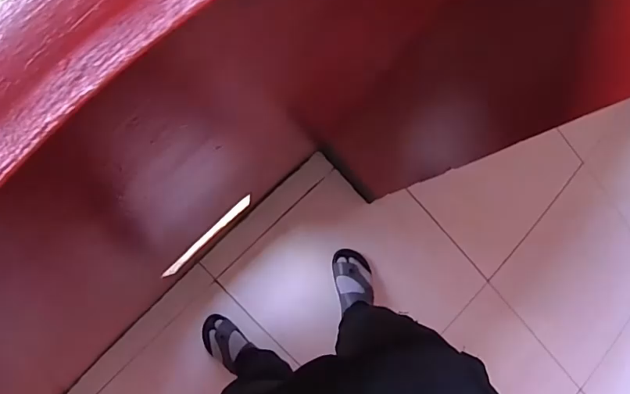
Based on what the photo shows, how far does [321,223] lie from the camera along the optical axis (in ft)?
4.55

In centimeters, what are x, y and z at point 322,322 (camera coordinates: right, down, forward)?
(1.7, 34.9, 131.5)

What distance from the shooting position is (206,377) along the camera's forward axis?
128.1cm

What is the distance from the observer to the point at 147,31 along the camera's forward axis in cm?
14.3

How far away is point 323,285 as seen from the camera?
4.420ft

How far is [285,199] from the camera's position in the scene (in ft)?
4.48

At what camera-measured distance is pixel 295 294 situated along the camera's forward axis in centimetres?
133.0

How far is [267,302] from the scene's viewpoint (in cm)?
131.2

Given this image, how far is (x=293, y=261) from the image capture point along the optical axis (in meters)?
1.36

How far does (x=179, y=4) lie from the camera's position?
0.481 feet
